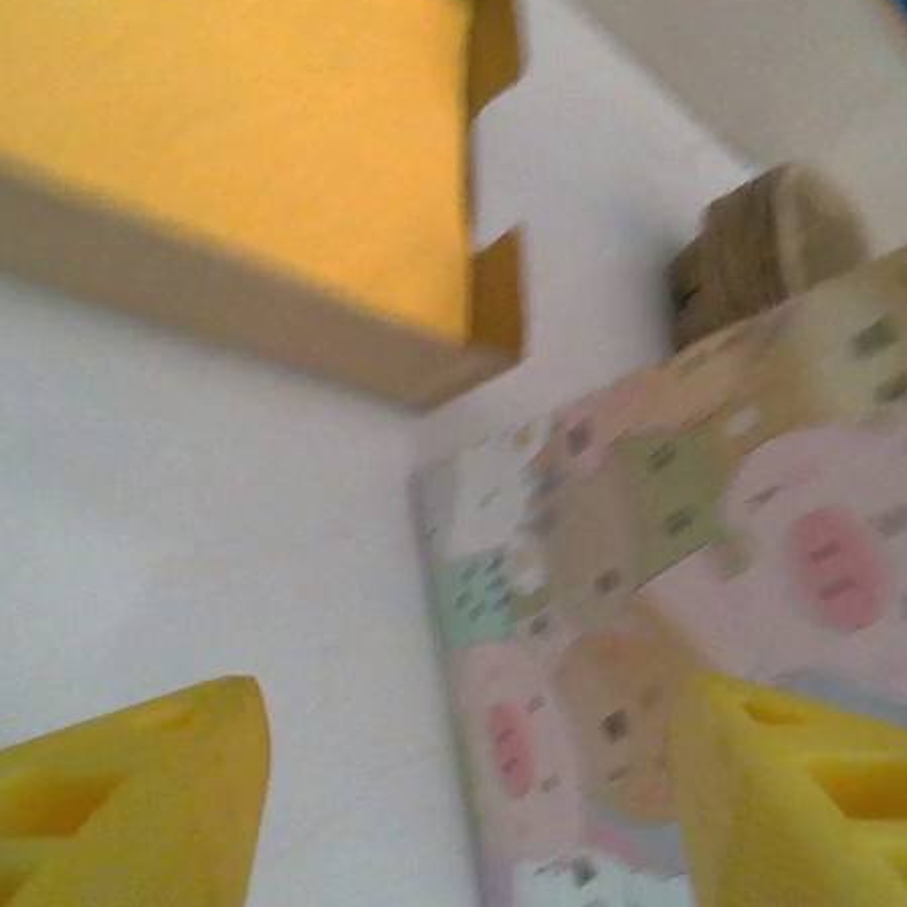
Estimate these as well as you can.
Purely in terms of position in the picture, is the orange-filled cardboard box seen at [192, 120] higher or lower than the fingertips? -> higher
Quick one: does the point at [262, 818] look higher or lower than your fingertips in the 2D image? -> lower
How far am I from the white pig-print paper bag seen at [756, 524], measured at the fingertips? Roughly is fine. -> 12 cm
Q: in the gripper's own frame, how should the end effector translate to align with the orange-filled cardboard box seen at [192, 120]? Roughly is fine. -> 9 cm to the left and 5 cm up
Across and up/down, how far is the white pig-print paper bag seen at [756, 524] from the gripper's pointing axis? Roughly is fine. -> 7 cm to the right and 3 cm down
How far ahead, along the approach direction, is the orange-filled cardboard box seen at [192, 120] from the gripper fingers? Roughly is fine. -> 21 cm
